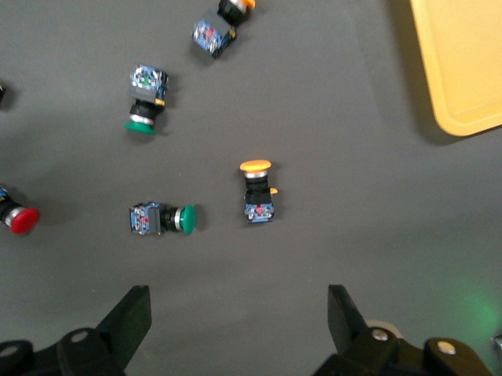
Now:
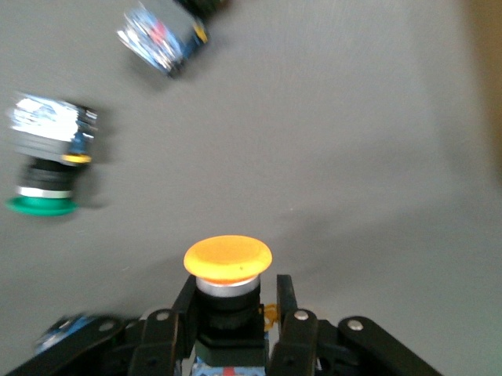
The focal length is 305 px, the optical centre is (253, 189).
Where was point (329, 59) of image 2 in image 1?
[307, 49]
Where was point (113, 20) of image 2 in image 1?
[184, 25]
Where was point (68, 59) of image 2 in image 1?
[156, 46]
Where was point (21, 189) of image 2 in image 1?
[132, 116]
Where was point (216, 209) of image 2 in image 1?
[236, 139]
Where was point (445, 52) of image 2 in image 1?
[379, 47]
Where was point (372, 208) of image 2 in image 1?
[333, 144]
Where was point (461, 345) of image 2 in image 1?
[392, 243]
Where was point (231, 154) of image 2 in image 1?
[246, 105]
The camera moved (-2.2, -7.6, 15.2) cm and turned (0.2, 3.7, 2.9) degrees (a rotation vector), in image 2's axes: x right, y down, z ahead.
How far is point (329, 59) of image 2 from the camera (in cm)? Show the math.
Match in image 1: (307, 49)
Lens distortion: small
Without the rotation = (307, 49) rotated by (-0.2, -3.7, -2.9) degrees = (280, 49)
Parallax in x = 280 - 329 = -49 px
Pixels from centre = 280 - 253 = 27 px
Depth = (focal length · move right - pixels from centre · move ahead) / parallax = (305 · (-2.2) - 27 · 15.2) / (-49) = (-671 - 410.4) / (-49) = -1081.4 / (-49) = 22.1 cm
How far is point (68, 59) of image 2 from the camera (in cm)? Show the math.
Match in image 1: (156, 46)
Lens distortion: small
Without the rotation = (156, 46) rotated by (-0.2, -3.7, -2.9) degrees = (127, 50)
Parallax in x = 127 - 68 = 59 px
Pixels from centre = 127 - 253 = -126 px
Depth = (focal length · move right - pixels from centre · move ahead) / parallax = (305 · (-2.2) - (-126) · 15.2) / 59 = (-671 - (-1915.2)) / 59 = 1244.2 / 59 = 21.1 cm
